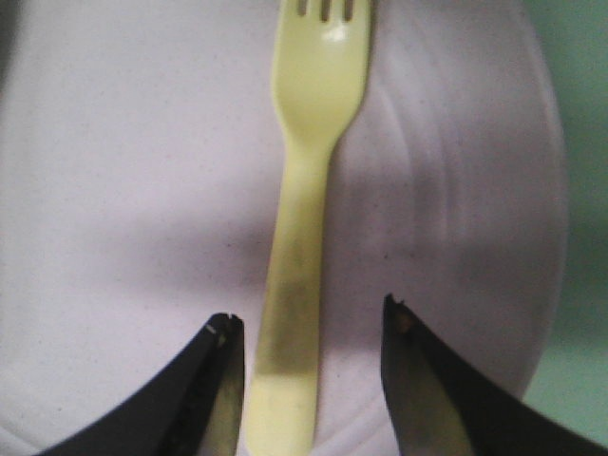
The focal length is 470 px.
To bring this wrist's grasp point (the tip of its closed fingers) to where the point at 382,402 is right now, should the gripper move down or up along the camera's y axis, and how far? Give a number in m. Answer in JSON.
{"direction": "down", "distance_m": 0.026}

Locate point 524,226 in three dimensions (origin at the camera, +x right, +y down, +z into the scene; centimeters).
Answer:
(6.0, 0.3, 12.7)

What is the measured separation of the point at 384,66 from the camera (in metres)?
0.135

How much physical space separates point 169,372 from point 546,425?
0.200 feet

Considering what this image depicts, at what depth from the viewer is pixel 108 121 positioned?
14.3 centimetres

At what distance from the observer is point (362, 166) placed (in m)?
0.142

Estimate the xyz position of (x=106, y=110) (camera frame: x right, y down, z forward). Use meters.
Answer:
(-0.059, -0.032, 0.143)

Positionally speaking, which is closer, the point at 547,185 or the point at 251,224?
the point at 547,185

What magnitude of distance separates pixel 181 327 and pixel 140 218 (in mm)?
39

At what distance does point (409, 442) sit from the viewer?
9.3 centimetres

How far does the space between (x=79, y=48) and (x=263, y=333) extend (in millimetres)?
102

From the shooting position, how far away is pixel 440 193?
142 millimetres

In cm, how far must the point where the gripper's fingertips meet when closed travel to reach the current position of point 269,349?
3.4

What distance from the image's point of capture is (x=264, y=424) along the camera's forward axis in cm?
15.7

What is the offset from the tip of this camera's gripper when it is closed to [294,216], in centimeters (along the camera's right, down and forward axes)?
(-0.5, -3.2, 2.3)

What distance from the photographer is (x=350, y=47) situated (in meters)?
0.130

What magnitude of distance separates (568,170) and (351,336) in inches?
3.25

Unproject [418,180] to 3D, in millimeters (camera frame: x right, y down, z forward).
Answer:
(36, -11, 142)

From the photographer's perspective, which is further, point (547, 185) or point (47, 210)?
point (47, 210)

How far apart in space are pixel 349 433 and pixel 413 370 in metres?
0.076

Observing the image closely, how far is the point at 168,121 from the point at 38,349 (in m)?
0.091

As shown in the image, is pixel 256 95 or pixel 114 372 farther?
pixel 114 372

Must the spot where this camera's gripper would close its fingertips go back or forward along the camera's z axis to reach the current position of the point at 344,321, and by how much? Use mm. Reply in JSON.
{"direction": "forward", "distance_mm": 36}

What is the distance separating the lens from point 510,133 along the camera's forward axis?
5.05 inches

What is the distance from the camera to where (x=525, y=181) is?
5.03 inches
